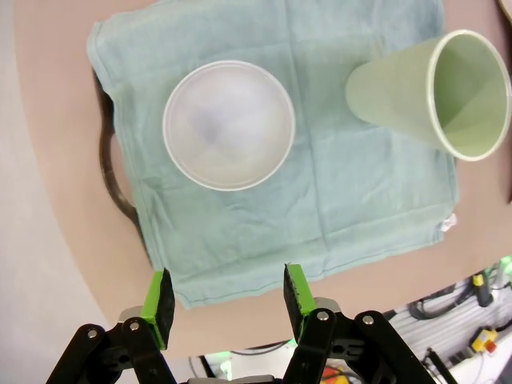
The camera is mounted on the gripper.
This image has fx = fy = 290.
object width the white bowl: 4.7 inches.
